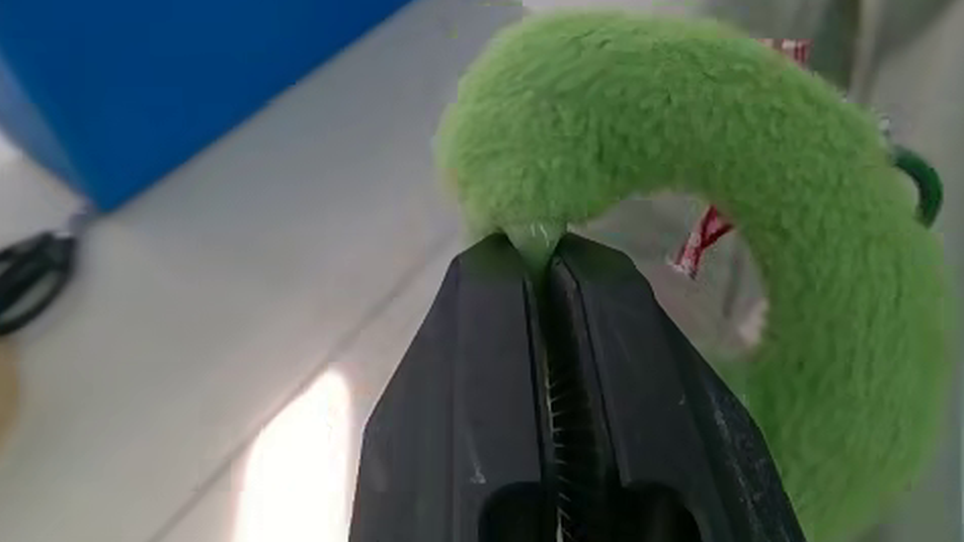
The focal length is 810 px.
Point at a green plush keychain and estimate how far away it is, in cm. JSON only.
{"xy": [762, 201], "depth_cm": 9.0}
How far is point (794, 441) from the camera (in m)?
0.090
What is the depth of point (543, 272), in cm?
8.9
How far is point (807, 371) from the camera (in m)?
0.090
